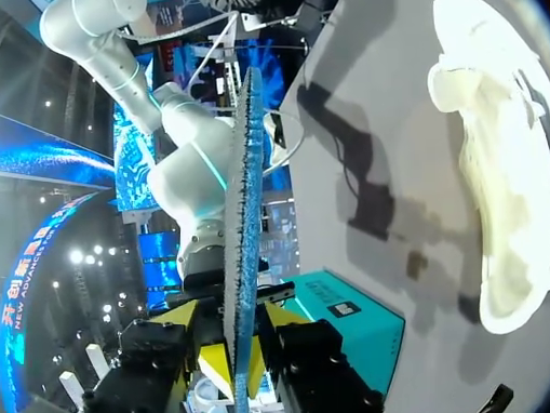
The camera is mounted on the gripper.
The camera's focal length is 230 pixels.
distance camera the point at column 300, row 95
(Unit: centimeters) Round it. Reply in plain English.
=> The distance between the lens and the point at column 300, row 95 is 66 cm.
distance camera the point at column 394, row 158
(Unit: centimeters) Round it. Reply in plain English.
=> The distance between the lens and the point at column 394, row 158 is 33 cm.
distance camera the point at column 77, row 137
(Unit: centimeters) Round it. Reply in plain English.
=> The distance between the lens and the point at column 77, row 137 is 356 cm.
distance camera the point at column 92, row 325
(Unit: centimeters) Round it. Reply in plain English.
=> The distance between the lens and the point at column 92, row 325 is 356 cm.
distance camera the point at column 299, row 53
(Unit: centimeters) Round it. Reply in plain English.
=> The distance between the lens and the point at column 299, row 53 is 215 cm.
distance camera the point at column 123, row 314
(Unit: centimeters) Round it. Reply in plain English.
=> The distance between the lens and the point at column 123, row 314 is 486 cm.
